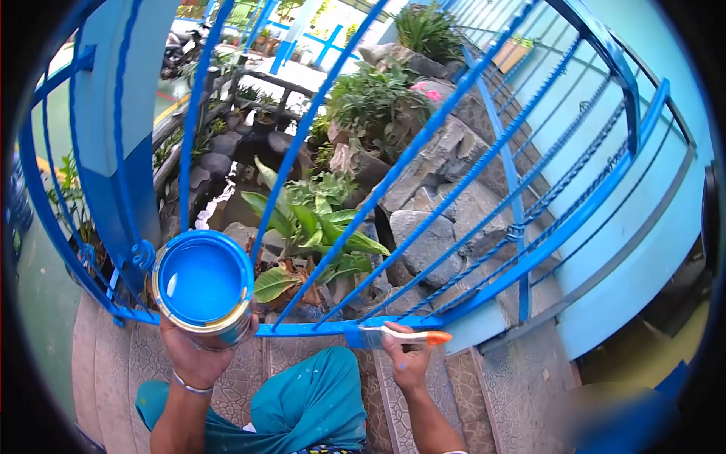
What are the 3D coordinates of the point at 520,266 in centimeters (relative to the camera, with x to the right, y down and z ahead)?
(52.1, 15.7, 64.4)

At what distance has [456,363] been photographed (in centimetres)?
70.6

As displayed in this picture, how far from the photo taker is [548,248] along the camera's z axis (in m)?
0.584

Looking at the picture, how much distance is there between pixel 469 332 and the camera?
729mm

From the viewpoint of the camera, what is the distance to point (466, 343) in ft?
2.367

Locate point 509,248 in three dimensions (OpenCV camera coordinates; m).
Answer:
(0.624, 0.124, 0.862)

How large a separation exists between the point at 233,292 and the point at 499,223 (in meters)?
0.817

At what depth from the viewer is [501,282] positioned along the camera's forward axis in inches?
26.37

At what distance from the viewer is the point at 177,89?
3.147 m

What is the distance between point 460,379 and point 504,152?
2.989 ft

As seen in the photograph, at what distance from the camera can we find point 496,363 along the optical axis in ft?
2.244

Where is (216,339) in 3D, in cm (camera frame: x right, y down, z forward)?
(-17.7, 14.1, 20.7)

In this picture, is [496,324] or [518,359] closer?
[496,324]

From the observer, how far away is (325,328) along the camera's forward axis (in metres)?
0.630

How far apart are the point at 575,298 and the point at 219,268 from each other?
86.0cm

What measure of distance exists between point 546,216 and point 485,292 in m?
0.999

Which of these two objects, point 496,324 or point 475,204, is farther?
point 475,204

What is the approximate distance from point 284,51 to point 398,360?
11344 mm

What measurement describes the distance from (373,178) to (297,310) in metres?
0.816

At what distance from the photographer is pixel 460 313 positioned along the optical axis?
2.516ft
